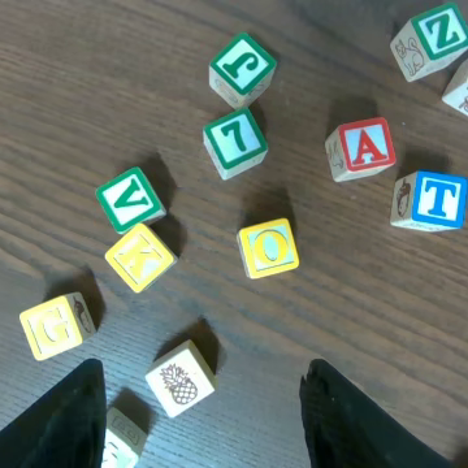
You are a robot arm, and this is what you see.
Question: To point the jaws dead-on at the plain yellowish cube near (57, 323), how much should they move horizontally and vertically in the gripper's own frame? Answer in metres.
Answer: 0.082 m to the left; 0.082 m down

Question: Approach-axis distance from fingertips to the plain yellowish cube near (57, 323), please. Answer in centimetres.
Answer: 12.6 cm

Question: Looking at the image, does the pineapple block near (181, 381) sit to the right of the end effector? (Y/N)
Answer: N

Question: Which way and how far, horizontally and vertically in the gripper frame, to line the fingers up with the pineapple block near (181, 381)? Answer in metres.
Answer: 0.010 m to the left; 0.109 m down

